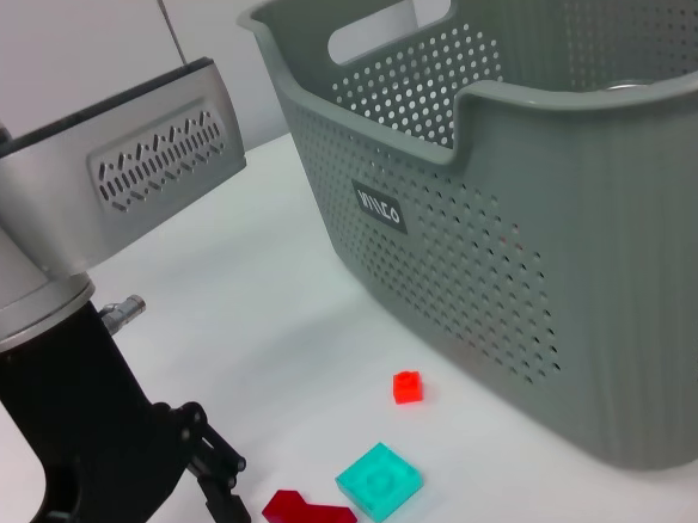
please estimate depth for the spot at (537, 184)

It's roughly 26.5 centimetres from the lens.

I'd like the distance from the camera to the spot at (470, 102).

It's 26.4 centimetres away.

For the log: distance between the spot at (301, 368) and the spot at (513, 410)?

Estimated: 14.3 centimetres.

How far off is the spot at (411, 147) from the spot at (470, 102)?

It comes to 6.1 centimetres.

How far is the spot at (651, 494) from the spot at (233, 370)?

Approximately 26.7 centimetres.

Where along the depth axis is the spot at (411, 147), counting from the camera?

The depth is 32.2 centimetres.

Can you tell how far the spot at (233, 370) is from the camera?

It's about 48.5 centimetres away.

Find which of the spot at (651, 494) and the spot at (513, 410) lies farther from the camera.

The spot at (513, 410) is farther.

